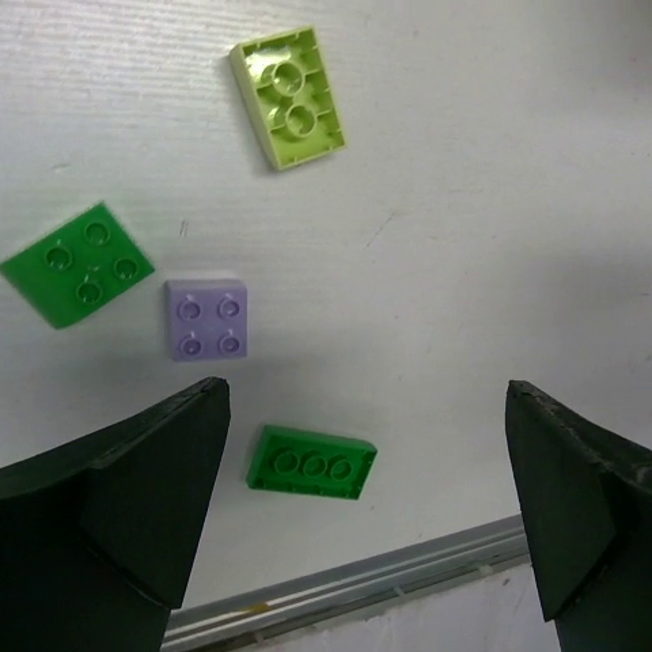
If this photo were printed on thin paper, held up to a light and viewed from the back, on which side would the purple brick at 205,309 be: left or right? Right
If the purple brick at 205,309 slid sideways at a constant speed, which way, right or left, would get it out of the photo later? Right
